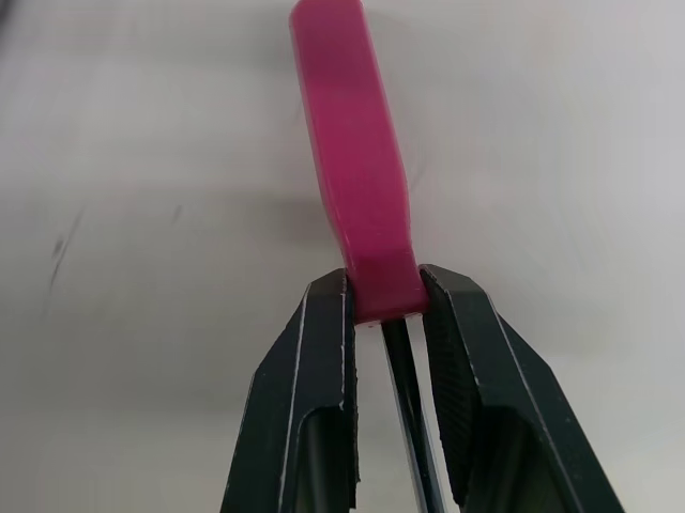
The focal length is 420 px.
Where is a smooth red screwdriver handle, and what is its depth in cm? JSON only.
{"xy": [362, 182], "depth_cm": 9.5}
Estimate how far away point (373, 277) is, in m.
0.089
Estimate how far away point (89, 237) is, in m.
0.133
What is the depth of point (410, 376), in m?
0.087
